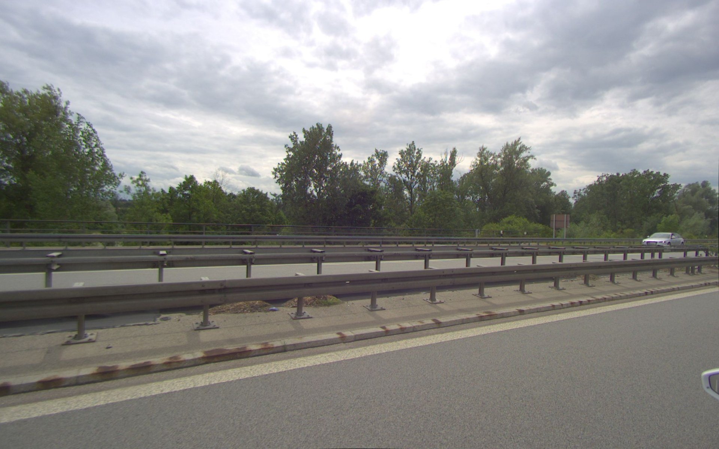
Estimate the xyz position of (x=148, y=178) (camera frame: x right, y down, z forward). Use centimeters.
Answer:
(-2967, -650, 5115)

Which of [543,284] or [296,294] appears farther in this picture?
[543,284]

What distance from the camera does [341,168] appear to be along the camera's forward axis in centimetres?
5703

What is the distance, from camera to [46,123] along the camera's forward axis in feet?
133

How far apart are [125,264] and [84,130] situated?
47628mm

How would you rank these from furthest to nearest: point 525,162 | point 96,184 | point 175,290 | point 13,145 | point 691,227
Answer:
point 691,227
point 525,162
point 13,145
point 96,184
point 175,290

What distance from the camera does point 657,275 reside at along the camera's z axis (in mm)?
11677

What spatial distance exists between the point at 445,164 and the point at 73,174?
57525 millimetres

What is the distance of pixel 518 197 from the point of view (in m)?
67.6

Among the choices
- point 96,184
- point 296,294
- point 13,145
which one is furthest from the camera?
point 13,145

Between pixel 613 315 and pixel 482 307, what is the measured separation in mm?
2552

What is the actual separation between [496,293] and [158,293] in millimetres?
6294

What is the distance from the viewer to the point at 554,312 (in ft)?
23.0

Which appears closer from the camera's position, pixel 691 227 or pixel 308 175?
pixel 308 175

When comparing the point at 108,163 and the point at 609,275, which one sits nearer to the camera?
the point at 609,275

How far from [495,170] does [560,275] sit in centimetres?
6731

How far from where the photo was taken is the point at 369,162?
7166cm

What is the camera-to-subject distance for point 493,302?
23.5ft

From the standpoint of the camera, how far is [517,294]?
25.9ft

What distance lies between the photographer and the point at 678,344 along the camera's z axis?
5.10m

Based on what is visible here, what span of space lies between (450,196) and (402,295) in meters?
54.0

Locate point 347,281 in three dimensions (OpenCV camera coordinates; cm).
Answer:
(-23, 79, 564)

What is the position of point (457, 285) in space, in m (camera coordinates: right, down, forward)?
(2.09, 1.23, 8.08)
